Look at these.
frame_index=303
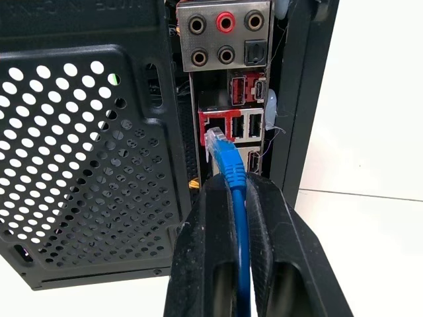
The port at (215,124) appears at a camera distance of 13.4 cm.
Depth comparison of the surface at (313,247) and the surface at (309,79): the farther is the surface at (309,79).
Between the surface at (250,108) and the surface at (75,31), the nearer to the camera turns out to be the surface at (75,31).
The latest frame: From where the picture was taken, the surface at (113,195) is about 15.0 cm away.
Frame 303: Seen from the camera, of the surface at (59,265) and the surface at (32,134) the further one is the surface at (59,265).
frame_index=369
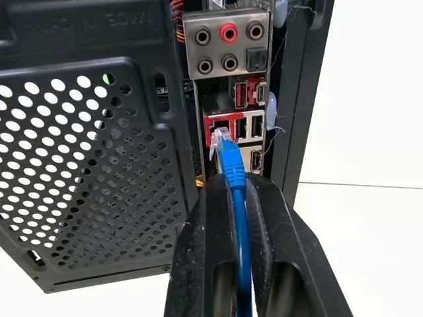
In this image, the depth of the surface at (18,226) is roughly 15.4 cm.
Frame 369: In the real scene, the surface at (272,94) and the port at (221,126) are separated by 3.2 cm, point to point.
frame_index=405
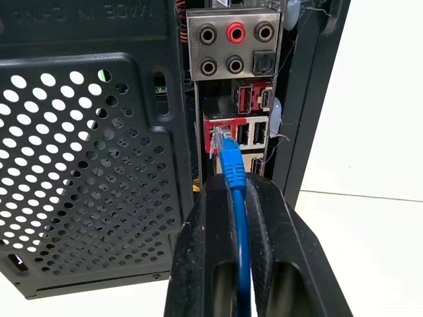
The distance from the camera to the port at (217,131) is 12.8 cm.
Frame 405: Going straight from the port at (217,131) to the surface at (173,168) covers 3.2 cm.
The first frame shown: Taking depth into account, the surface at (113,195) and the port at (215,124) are 7.2 cm apart.
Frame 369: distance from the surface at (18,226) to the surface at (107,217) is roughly 5.1 cm
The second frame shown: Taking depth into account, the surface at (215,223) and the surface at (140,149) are 8.6 cm apart.
